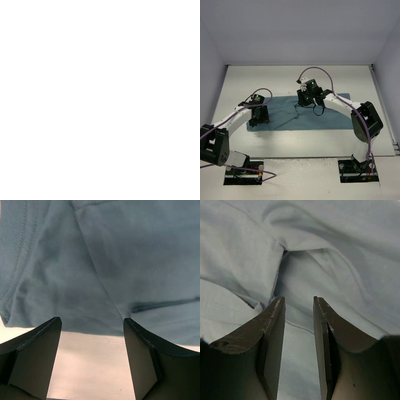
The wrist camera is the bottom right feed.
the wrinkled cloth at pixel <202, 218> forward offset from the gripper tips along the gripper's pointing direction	4.5 inches.
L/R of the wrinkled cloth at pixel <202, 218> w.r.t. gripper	Left.
